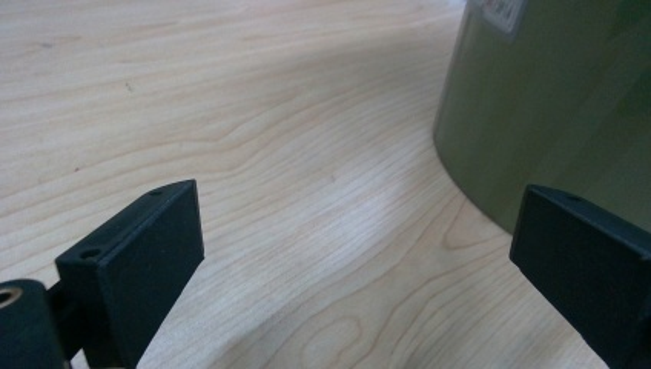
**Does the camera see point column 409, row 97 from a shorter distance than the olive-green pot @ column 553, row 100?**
Nope.

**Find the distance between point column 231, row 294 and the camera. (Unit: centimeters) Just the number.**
12.2

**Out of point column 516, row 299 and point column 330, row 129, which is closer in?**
point column 516, row 299

